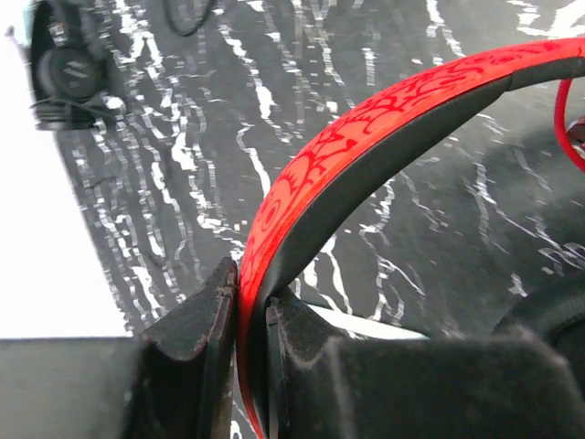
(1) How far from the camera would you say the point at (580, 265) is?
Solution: 9.9 inches
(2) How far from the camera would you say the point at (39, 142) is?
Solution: 23.3 inches
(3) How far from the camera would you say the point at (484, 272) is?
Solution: 11.1 inches
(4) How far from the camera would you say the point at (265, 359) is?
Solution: 4.2 inches
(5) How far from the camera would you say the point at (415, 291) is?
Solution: 12.2 inches
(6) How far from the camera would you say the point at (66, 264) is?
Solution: 21.9 inches
